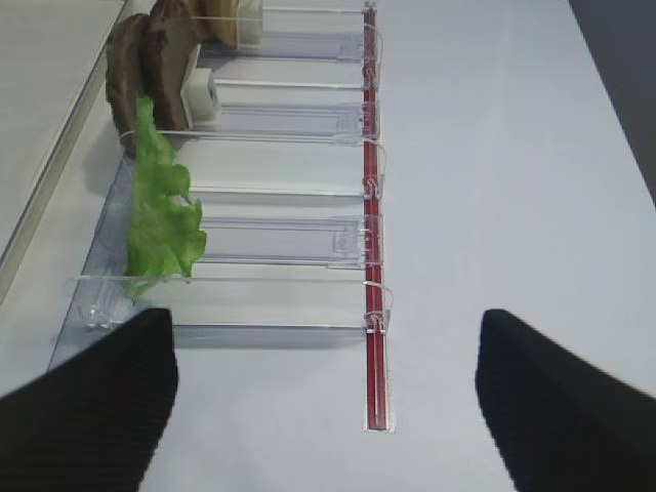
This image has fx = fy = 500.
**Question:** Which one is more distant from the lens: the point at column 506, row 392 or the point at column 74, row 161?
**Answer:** point at column 74, row 161

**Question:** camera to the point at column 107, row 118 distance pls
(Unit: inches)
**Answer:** 16.0

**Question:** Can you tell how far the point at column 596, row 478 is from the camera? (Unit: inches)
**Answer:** 2.9

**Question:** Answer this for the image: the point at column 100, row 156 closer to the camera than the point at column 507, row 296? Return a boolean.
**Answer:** false

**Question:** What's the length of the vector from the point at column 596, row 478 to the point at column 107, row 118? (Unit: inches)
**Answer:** 16.4

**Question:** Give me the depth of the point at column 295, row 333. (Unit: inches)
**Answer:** 11.8

